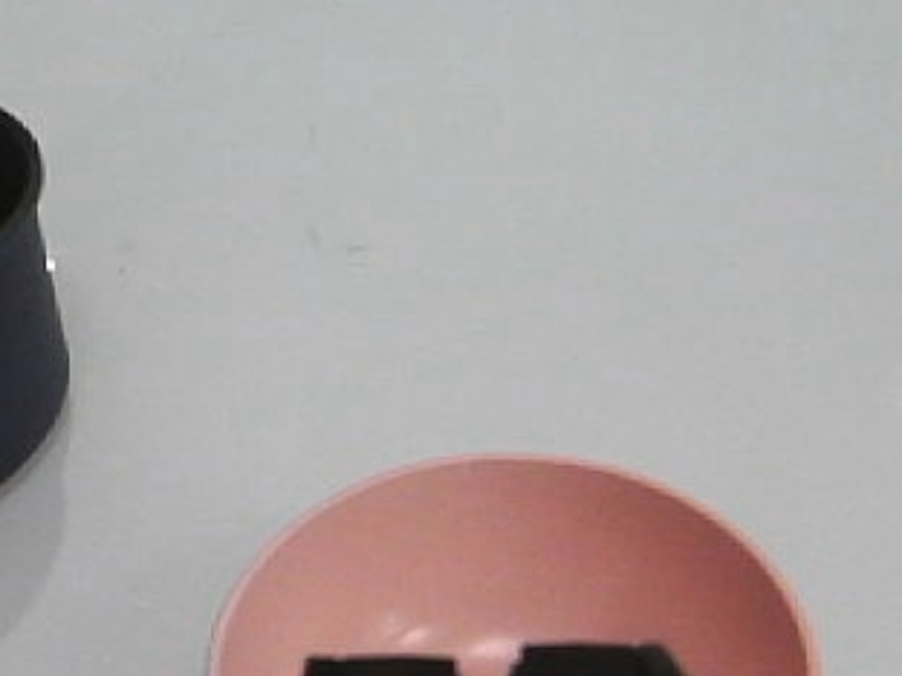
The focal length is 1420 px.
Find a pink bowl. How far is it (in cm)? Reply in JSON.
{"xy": [466, 559], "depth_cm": 37.1}
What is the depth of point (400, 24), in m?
0.736
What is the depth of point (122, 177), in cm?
60.8
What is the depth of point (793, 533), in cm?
42.6
